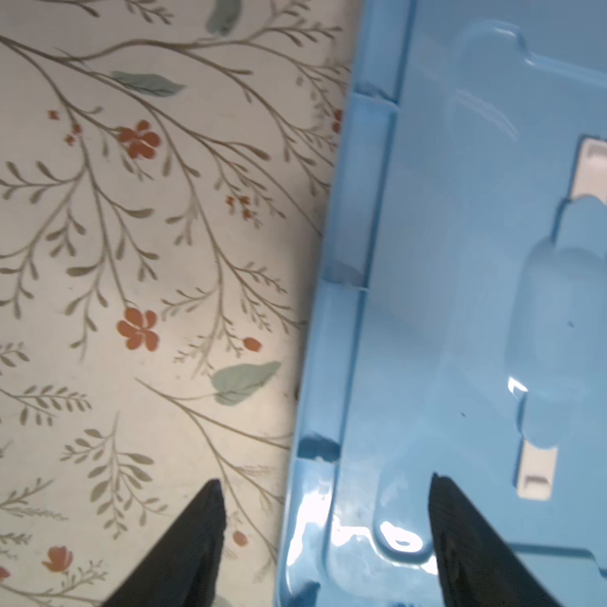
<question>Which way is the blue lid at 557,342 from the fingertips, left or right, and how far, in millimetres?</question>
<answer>right 115 millimetres</answer>
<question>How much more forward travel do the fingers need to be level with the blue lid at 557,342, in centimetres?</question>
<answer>approximately 7.9 centimetres</answer>
